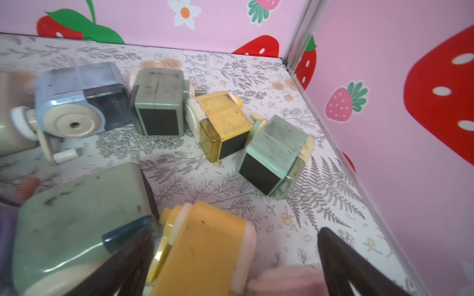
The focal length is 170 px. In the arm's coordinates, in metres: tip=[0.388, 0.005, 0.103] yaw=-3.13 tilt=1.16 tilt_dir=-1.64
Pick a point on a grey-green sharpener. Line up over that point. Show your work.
Grey-green sharpener: pixel (77, 217)
Where the gripper would land: (223, 255)
Offset right in the image ≈ -0.106 m
Offset up in the image ≈ 0.015 m
Image right, in the arm's axes = (cos(yaw), sin(yaw)) = (cos(-3.13), sin(-3.13)) = (-1.000, -0.012)
Image up, in the arm's axes = (-sin(yaw), cos(yaw)) = (0.012, -1.000)
Move = offset right · image right + offset up · image up = -0.106 · (-1.000, -0.012) + 0.015 · (0.012, -1.000) = (0.106, -0.014) m
Goal = tip + move = (0.388, 0.005) + (0.106, -0.014) = (0.494, -0.009) m
Length of the move = √(0.106² + (-0.014)²) = 0.107 m
Already lined up (within 0.02 m)? 0.107 ≥ 0.02, so no
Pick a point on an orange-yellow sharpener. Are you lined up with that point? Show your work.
Orange-yellow sharpener: pixel (205, 250)
Where the gripper would land: (223, 255)
Offset right in the image ≈ -0.016 m
Offset up in the image ≈ 0.002 m
Image right, in the arm's axes = (cos(yaw), sin(yaw)) = (cos(-3.13), sin(-3.13)) = (-1.000, -0.012)
Image up, in the arm's axes = (-sin(yaw), cos(yaw)) = (0.012, -1.000)
Move = offset right · image right + offset up · image up = -0.016 · (-1.000, -0.012) + 0.002 · (0.012, -1.000) = (0.016, -0.002) m
Goal = tip + move = (0.388, 0.005) + (0.016, -0.002) = (0.404, 0.003) m
Length of the move = √(0.016² + (-0.002)²) = 0.016 m
Lined up (within 0.02 m)? 0.016 < 0.02, so yes
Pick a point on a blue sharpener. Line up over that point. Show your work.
Blue sharpener: pixel (77, 102)
Where the gripper would land: (223, 255)
Offset right in the image ≈ -0.166 m
Offset up in the image ≈ 0.122 m
Image right, in the arm's axes = (cos(yaw), sin(yaw)) = (cos(-3.13), sin(-3.13)) = (-1.000, -0.012)
Image up, in the arm's axes = (-sin(yaw), cos(yaw)) = (0.012, -1.000)
Move = offset right · image right + offset up · image up = -0.166 · (-1.000, -0.012) + 0.122 · (0.012, -1.000) = (0.167, -0.120) m
Goal = tip + move = (0.388, 0.005) + (0.167, -0.120) = (0.555, -0.115) m
Length of the move = √(0.167² + (-0.120)²) = 0.206 m
Already lined up (within 0.02 m)? 0.206 ≥ 0.02, so no
